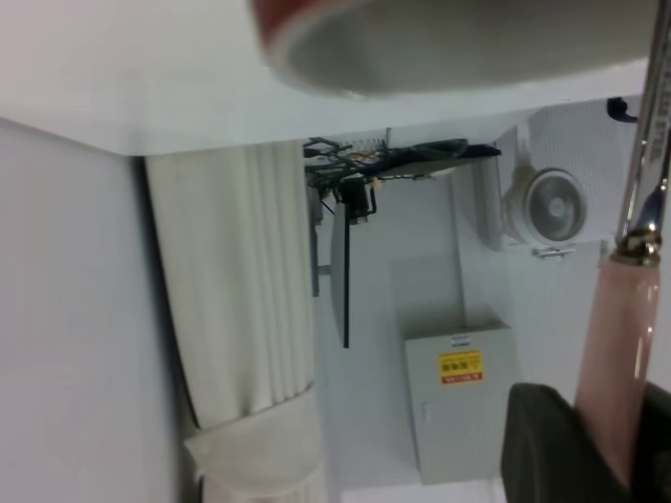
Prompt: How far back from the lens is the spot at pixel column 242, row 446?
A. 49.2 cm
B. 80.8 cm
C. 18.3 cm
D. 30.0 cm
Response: B

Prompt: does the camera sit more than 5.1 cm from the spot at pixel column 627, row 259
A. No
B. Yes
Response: B

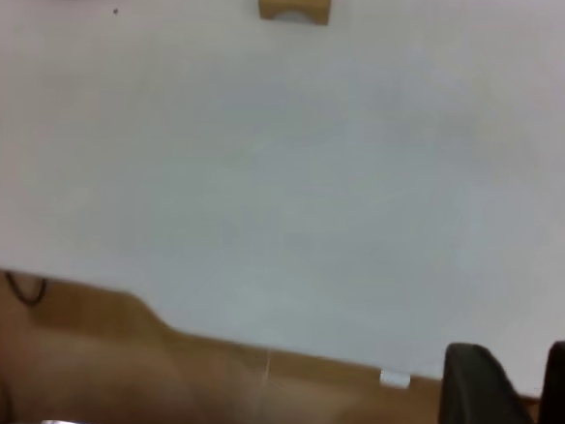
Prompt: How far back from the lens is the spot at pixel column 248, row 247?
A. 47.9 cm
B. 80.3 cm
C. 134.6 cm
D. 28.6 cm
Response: A

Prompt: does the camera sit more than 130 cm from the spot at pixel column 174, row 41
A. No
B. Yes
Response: A

